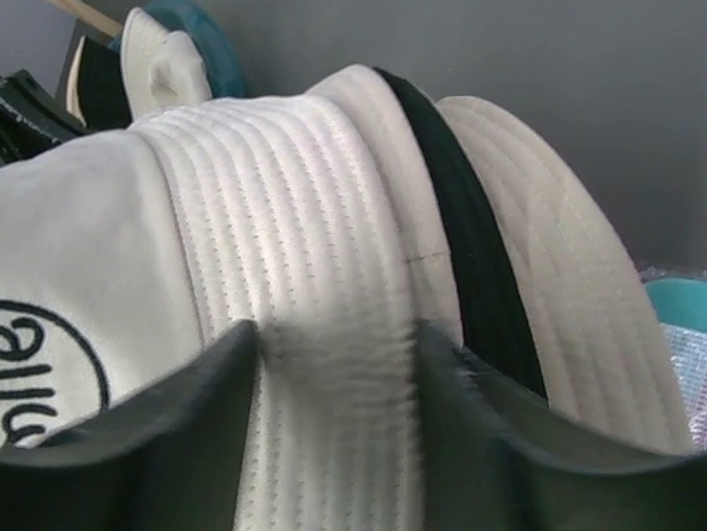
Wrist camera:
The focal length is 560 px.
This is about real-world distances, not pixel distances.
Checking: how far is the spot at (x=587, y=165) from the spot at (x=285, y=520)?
275 millimeters
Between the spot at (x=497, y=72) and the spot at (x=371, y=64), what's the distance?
112 millimeters
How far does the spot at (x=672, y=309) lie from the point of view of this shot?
283 millimeters
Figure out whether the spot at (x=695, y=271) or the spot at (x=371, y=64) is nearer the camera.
the spot at (x=695, y=271)
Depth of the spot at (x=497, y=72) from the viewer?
373 millimeters
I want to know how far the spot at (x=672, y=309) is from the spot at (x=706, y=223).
48 millimeters
